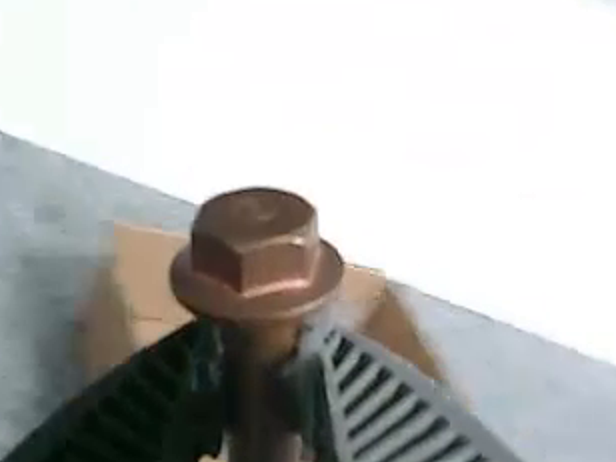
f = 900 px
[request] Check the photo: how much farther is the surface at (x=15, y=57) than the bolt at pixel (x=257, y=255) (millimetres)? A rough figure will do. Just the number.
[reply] 382
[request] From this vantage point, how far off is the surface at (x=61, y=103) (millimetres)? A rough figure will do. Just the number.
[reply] 501
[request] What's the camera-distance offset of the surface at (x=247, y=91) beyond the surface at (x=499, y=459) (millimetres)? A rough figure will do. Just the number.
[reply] 414
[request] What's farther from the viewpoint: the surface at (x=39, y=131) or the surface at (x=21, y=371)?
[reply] surface at (x=39, y=131)
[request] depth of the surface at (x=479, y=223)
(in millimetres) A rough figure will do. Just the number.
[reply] 578
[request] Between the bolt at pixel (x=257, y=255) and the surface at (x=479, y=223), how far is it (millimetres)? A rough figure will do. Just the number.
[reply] 490
